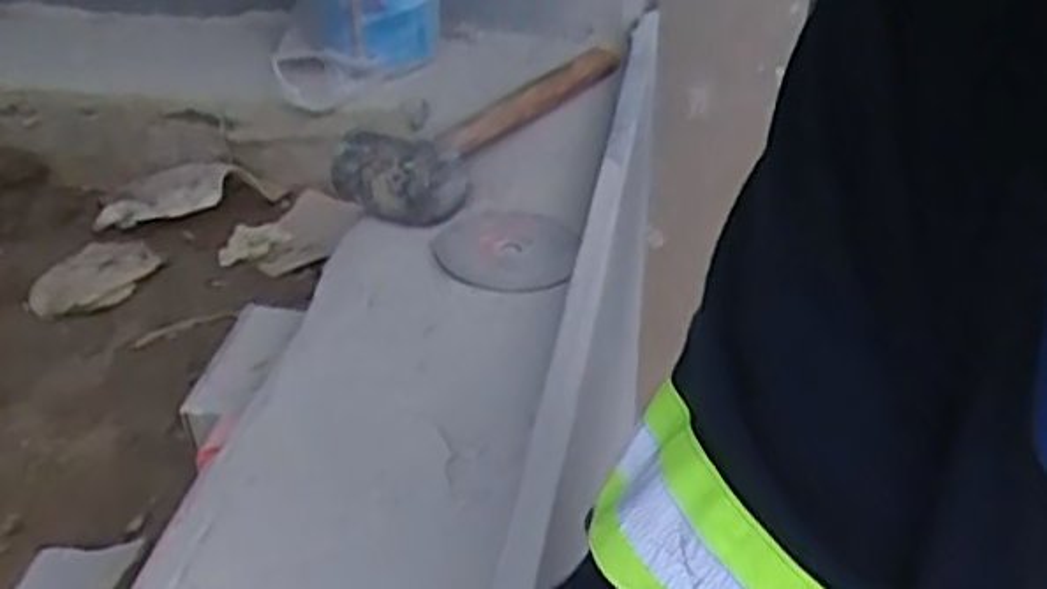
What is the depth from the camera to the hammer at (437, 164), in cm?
89.0
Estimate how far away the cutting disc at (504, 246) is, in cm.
75.7
